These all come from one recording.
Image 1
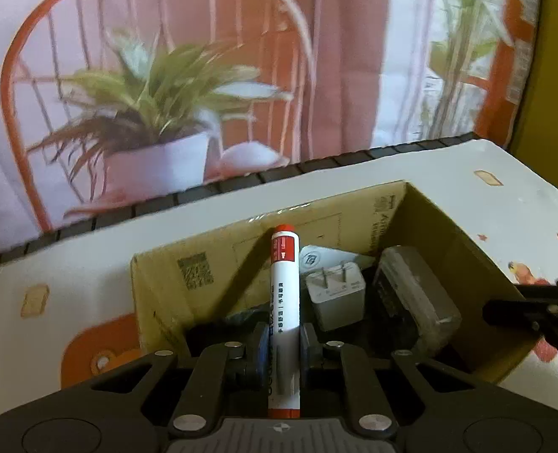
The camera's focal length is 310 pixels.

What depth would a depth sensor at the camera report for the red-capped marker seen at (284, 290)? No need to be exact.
143 mm
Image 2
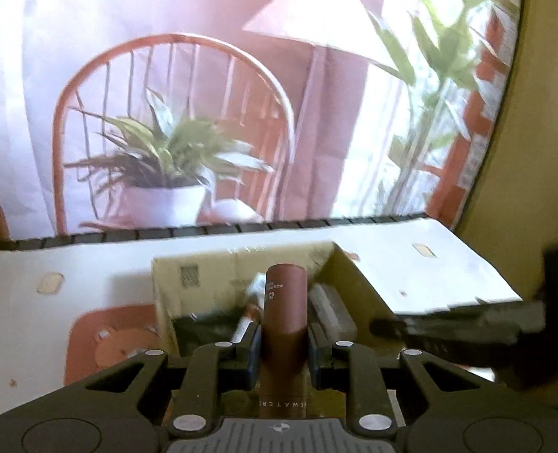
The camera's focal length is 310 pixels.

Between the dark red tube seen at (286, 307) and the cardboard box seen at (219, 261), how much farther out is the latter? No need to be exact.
170 mm
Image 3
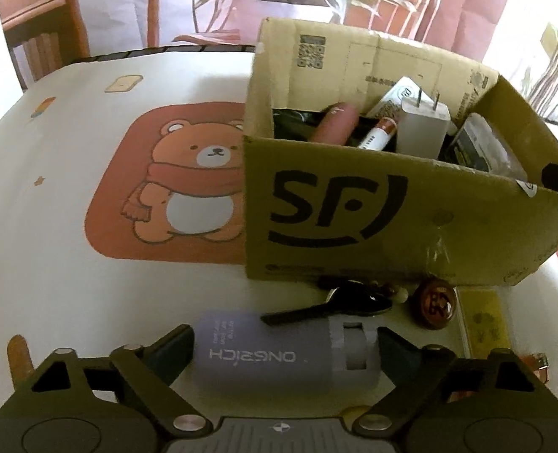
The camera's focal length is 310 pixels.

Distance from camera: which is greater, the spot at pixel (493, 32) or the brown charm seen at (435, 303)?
The spot at pixel (493, 32)
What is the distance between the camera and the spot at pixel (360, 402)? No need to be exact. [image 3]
141 mm
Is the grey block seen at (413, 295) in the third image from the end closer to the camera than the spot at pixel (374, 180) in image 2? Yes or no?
Yes
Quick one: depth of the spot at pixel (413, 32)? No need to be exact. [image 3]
386 mm
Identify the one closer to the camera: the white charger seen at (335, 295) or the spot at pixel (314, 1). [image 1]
The white charger seen at (335, 295)
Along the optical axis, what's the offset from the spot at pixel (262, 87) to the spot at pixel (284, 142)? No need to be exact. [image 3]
-33 mm
